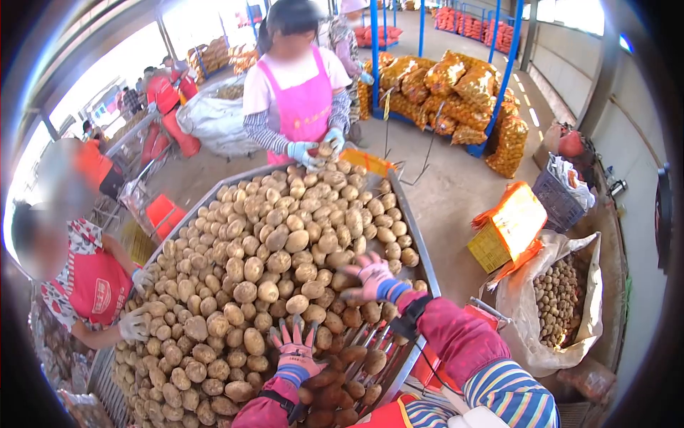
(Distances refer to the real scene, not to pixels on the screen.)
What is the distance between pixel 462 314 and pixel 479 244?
47.29 inches

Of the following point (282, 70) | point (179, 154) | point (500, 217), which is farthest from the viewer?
point (179, 154)

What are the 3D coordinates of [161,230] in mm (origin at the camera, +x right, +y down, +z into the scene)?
(-1064, 66, 997)

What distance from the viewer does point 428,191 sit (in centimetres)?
171.8

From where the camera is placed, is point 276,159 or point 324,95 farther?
point 276,159

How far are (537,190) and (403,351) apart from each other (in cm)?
175.7

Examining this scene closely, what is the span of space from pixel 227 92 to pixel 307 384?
265.9 centimetres

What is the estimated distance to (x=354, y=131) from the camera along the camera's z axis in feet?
6.513

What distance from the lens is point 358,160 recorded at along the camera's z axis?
1098 millimetres

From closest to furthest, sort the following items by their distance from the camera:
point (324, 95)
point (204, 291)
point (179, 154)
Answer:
point (204, 291) → point (324, 95) → point (179, 154)

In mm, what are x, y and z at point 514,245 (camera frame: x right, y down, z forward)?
(909, 133, 859)

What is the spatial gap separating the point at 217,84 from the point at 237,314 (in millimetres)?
2728

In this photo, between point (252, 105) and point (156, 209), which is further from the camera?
point (156, 209)

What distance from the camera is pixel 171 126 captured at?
6.148 ft

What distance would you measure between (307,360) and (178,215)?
1.090 m

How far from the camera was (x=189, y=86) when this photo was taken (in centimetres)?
218.5

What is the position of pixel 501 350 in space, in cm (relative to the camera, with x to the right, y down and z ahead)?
(25.2, 20.2, 22.1)

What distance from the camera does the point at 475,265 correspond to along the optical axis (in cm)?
135.4

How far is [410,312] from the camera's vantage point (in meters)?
0.410

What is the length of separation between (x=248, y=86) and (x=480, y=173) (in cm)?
208.0

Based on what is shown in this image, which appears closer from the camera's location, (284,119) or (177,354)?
(177,354)

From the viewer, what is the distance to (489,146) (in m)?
1.859

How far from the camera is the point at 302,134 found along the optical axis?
83.0 centimetres
